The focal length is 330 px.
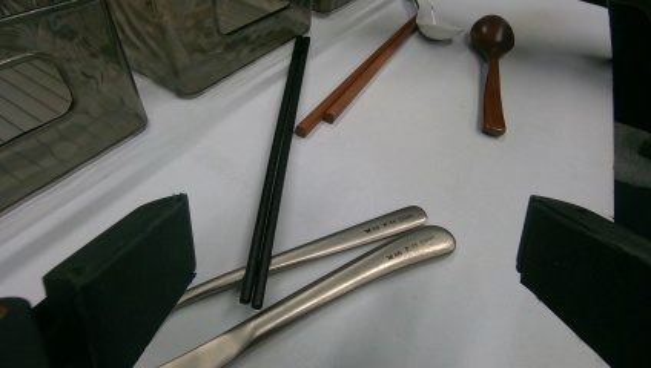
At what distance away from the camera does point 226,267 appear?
0.497ft

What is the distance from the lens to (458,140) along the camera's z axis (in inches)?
9.00

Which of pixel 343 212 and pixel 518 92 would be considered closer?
pixel 343 212

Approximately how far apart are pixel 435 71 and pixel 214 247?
23.3cm

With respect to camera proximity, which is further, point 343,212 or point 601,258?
point 343,212

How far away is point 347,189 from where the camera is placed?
0.189m

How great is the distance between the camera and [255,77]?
0.821 feet

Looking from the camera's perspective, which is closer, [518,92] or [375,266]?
[375,266]

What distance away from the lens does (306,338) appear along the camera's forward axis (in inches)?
5.31

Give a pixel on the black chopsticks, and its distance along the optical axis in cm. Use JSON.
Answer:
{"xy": [275, 154], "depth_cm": 19.3}

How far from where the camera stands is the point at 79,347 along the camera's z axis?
0.171 feet

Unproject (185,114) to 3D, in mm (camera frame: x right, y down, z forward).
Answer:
(-91, -45, 215)

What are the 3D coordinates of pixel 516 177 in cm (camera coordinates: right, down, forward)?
(12.1, -0.4, 21.1)

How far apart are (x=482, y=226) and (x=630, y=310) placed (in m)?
0.126

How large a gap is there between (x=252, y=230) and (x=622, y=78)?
1.252ft

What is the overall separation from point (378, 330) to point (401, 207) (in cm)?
6.9

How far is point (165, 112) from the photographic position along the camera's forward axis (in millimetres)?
214

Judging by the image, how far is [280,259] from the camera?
0.154m
